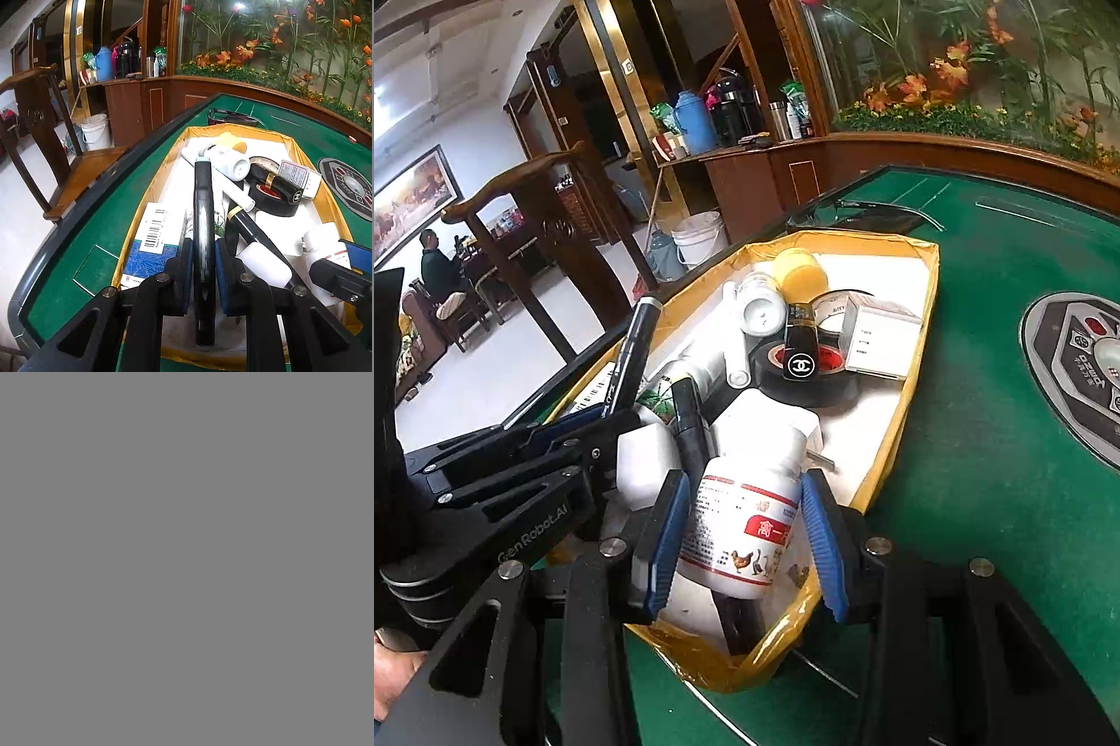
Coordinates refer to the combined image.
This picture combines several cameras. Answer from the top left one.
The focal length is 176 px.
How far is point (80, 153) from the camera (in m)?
0.690
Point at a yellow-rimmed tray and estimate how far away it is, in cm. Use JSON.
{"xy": [136, 217], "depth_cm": 12.8}
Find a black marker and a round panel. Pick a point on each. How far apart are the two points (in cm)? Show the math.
Black marker: at (203, 200), depth ≈ 12.1 cm
Round panel: at (351, 189), depth ≈ 25.0 cm
Offset in the image plane ≈ 28.9 cm
Depth offset = 25.0 - 12.1 = 12.9 cm
Straight-line distance = sqrt(offset in the image plane^2 + depth offset^2) = sqrt(28.9^2 + 12.9^2) = 31.6 cm
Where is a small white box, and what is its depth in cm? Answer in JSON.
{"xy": [296, 174], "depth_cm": 17.5}
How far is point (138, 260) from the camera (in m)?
0.106
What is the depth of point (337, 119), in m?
0.917
